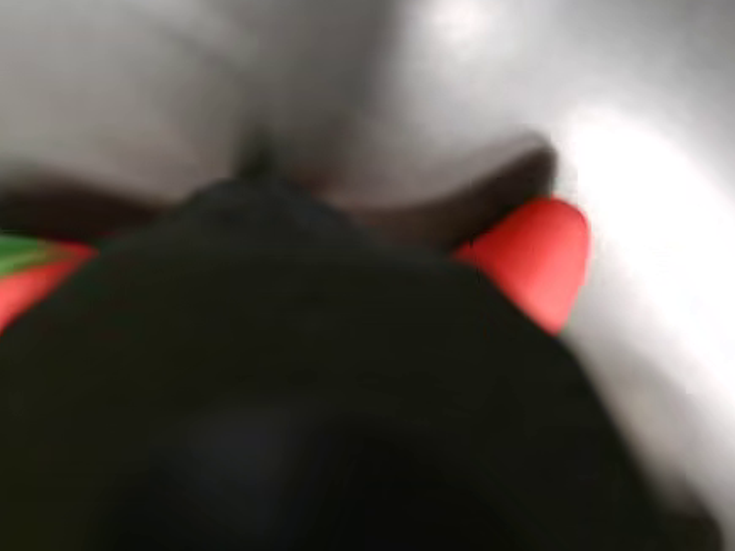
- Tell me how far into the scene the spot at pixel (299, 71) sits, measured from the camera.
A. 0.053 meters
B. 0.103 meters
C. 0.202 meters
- B
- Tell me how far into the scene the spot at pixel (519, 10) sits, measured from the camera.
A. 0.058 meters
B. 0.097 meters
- B
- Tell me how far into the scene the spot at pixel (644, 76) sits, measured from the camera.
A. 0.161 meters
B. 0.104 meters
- B
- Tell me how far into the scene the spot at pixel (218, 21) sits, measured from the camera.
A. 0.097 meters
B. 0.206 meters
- A
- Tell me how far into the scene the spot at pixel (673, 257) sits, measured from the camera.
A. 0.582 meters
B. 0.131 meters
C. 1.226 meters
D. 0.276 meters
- B
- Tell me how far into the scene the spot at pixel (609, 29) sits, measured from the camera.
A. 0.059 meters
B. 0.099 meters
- B
